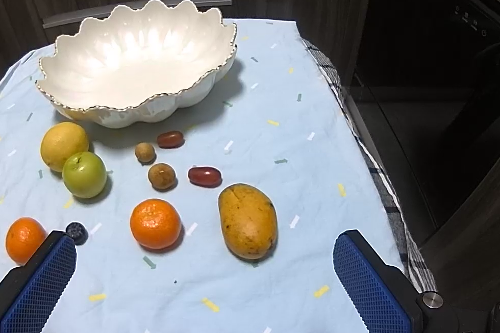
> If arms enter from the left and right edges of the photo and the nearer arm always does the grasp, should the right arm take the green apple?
no
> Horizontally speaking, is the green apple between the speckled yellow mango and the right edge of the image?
no
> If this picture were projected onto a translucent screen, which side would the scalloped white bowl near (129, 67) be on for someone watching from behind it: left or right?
right
